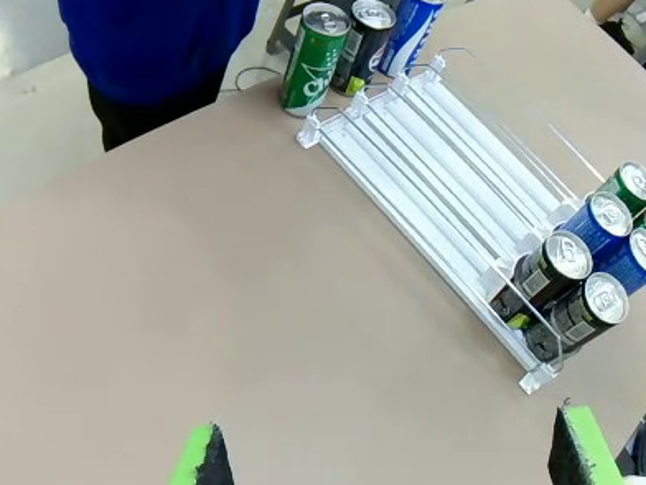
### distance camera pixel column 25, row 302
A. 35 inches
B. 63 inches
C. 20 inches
C. 20 inches

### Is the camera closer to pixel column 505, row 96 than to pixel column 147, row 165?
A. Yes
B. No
B. No

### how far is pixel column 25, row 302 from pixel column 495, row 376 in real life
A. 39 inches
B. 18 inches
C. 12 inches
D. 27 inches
B. 18 inches

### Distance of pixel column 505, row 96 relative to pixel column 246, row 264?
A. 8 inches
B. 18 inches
B. 18 inches

